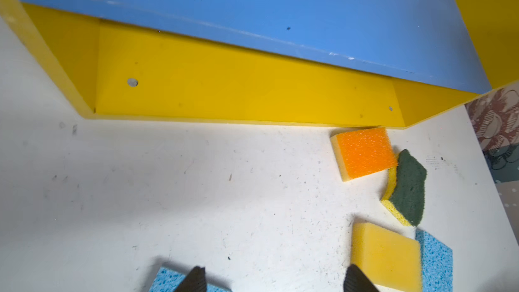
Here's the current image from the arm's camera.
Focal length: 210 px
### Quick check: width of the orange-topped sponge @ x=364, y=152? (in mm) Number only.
67

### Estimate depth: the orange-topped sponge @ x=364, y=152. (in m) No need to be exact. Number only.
0.34

